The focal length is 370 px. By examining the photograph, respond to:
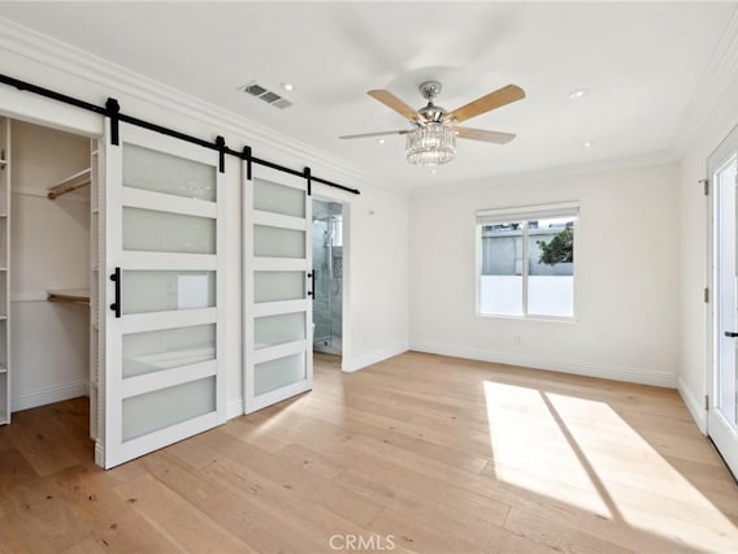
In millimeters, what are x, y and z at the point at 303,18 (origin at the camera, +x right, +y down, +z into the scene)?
(-354, -1375, 1959)

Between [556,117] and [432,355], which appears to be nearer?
[556,117]

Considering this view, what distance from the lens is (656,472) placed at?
2.47 meters

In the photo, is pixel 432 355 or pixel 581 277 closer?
pixel 581 277

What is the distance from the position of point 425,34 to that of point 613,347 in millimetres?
4248

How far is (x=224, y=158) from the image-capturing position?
3.10m

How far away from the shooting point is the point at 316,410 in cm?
346

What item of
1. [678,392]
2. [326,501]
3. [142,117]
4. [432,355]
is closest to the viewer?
[326,501]

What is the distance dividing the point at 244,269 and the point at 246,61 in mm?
1658

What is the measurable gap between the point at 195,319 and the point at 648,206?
4.96 metres

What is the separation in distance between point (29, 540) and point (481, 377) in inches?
163

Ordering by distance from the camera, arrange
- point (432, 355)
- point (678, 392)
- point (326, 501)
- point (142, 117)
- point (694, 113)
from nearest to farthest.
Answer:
point (326, 501) < point (142, 117) < point (694, 113) < point (678, 392) < point (432, 355)

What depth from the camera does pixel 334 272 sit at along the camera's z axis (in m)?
5.89

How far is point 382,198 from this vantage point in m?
5.46

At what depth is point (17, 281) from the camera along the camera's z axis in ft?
11.0

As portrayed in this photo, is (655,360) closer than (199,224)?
No

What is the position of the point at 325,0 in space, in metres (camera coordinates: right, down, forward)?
(-0.22, -1.37, 1.83)

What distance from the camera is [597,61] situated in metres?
2.41

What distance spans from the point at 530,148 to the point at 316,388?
3505 mm

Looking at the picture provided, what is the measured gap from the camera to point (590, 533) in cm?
188

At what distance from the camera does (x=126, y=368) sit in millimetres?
2506

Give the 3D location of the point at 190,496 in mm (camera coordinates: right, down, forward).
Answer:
(-1046, 1277, 2114)

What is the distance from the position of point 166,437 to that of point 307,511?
1375 millimetres
